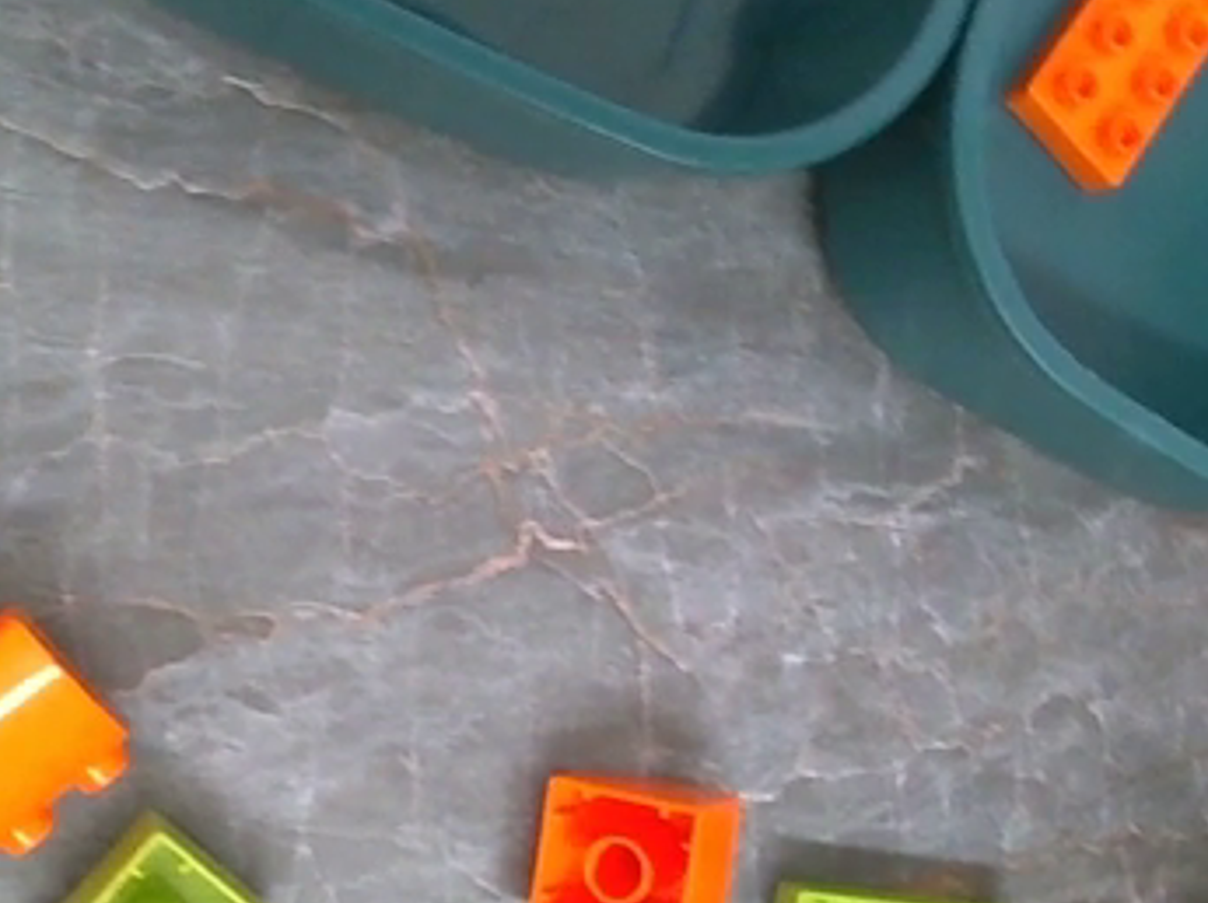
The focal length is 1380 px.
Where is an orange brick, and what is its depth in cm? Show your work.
Pixel: (1125, 36)
Endpoints: (1076, 5), (1188, 83)
Span in pixels = sqrt((1188 - 1076)**2 + (83 - 5)**2) = 136 px
Actual span ~ 3.2 cm
Distance = focal length * actual span / span in pixels = 1380 * 3.2 / 136 = 32.5 cm
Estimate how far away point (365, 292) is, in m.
0.265
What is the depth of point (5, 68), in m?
0.241
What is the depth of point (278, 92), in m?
0.260
